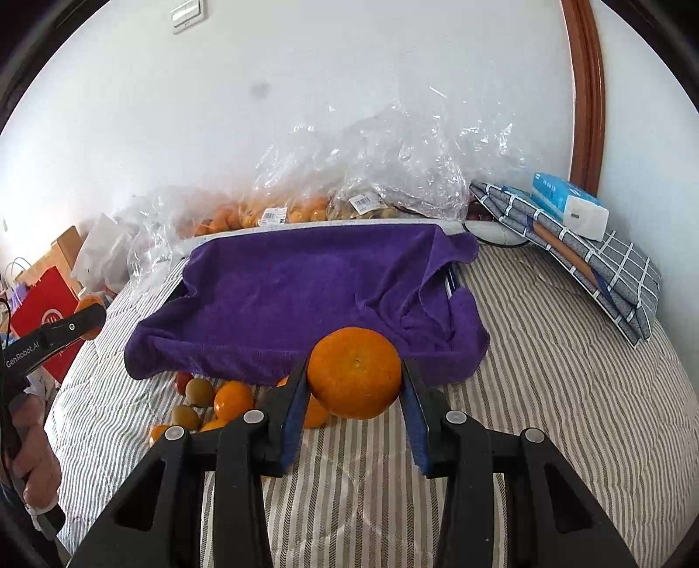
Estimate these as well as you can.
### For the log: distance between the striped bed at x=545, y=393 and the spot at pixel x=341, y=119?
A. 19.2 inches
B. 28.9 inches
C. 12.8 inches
A

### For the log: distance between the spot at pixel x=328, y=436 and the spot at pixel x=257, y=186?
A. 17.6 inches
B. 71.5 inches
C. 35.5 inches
A

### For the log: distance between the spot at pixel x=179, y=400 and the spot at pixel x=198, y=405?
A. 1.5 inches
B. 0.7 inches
A

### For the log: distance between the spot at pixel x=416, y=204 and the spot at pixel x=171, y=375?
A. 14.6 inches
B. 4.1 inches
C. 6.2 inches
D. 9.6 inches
A

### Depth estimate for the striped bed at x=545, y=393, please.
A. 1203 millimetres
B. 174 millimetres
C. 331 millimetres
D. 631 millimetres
B

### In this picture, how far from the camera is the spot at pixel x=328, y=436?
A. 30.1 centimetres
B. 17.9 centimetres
B

